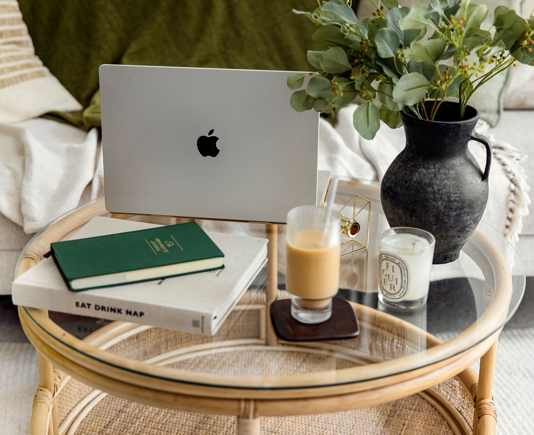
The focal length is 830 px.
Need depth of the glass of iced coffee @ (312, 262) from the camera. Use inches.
about 40.1 in
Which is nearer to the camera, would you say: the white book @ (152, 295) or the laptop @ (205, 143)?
the white book
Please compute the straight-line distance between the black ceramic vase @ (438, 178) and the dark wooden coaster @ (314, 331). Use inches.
about 11.5 in
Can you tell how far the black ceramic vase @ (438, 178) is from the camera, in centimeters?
about 115.9 cm
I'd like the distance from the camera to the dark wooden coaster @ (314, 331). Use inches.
about 40.9 in
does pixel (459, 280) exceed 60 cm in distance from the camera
yes
